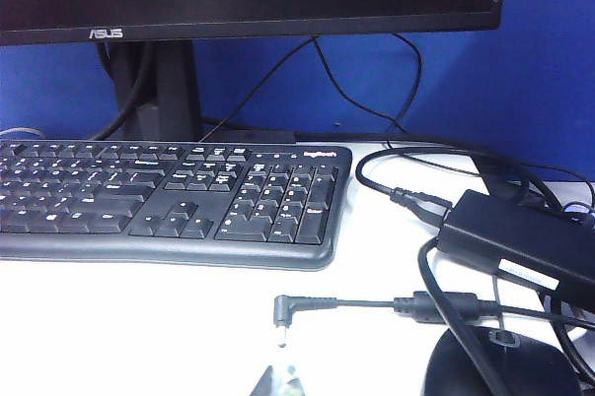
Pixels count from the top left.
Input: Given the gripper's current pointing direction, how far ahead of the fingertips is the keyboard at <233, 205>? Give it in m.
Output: 0.224 m
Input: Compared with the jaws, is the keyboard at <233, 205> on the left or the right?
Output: left
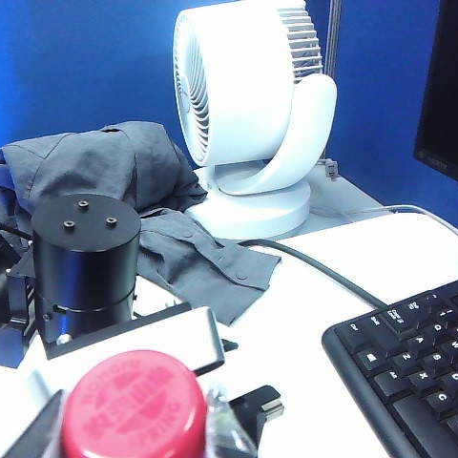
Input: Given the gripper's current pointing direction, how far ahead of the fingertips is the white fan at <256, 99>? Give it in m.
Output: 0.430 m
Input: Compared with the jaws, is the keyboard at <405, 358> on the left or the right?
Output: right
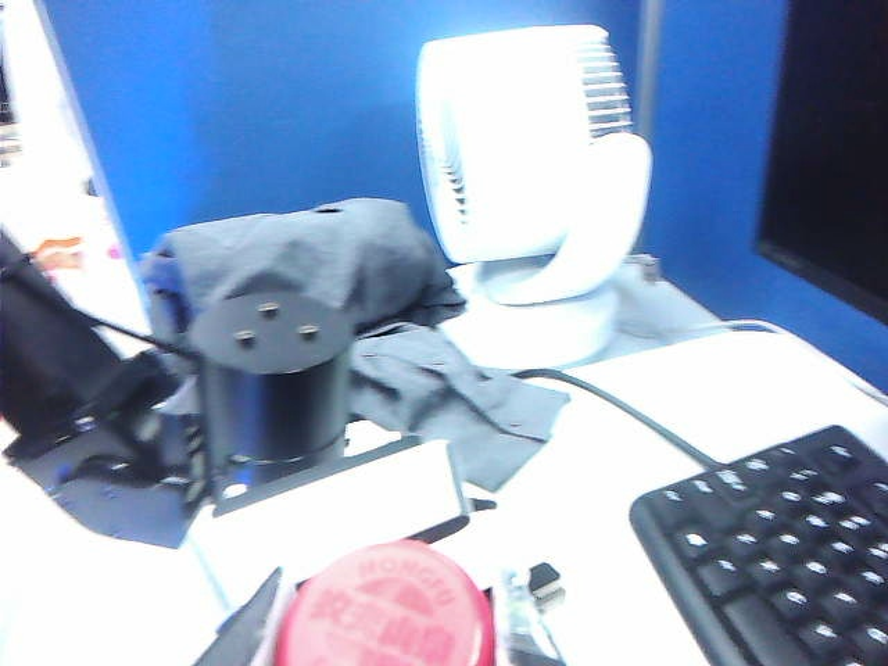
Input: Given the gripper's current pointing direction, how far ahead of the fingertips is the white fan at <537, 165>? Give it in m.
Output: 0.436 m
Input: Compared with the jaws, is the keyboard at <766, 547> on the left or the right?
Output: right
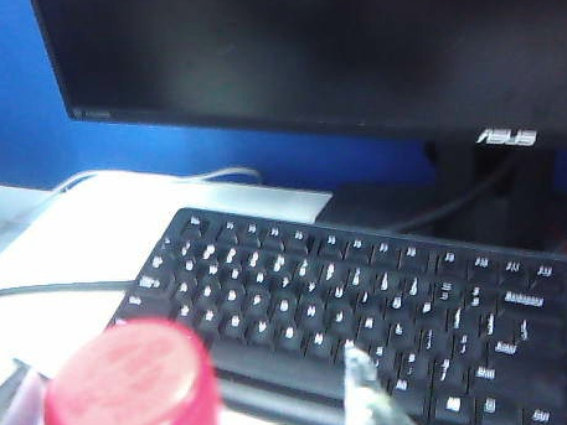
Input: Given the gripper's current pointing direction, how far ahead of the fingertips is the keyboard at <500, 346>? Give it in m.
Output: 0.168 m
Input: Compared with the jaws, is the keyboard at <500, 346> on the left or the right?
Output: right
